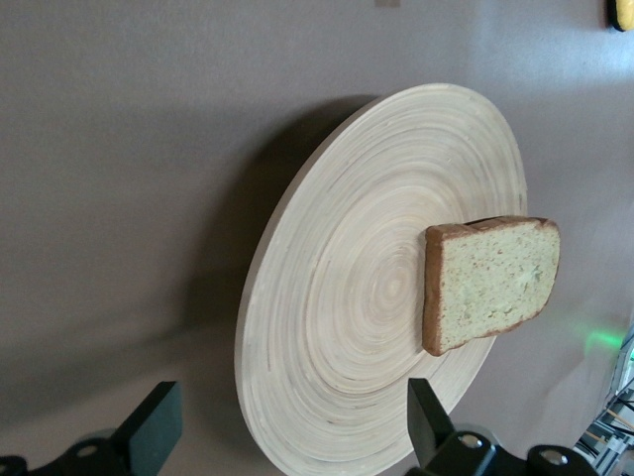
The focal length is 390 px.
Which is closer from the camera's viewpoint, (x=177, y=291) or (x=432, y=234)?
(x=177, y=291)

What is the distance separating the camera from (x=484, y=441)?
0.103 m

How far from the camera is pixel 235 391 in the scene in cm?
25.3

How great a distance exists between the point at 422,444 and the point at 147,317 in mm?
149

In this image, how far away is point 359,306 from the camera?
0.285m

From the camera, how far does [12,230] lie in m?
0.158

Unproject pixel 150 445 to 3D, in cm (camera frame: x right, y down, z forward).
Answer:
(-5.5, 6.6, 12.4)

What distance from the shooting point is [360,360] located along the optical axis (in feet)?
0.983

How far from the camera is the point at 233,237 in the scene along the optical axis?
222 mm

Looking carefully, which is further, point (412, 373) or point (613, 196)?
point (613, 196)

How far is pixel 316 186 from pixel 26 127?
0.420 feet

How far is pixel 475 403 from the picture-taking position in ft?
1.630

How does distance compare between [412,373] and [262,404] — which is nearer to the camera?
[262,404]

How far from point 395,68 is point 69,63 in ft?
0.645

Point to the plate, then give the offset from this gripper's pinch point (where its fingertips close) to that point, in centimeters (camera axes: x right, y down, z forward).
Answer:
(347, 298), offset (3.0, -2.2, 11.0)

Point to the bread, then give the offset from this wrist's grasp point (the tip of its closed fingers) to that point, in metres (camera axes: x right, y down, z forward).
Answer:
(490, 281), offset (0.159, -0.029, 0.168)

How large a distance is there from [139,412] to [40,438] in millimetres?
104

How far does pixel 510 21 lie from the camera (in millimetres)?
333

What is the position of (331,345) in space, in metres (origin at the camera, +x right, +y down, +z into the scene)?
(0.008, 0.074, 0.274)
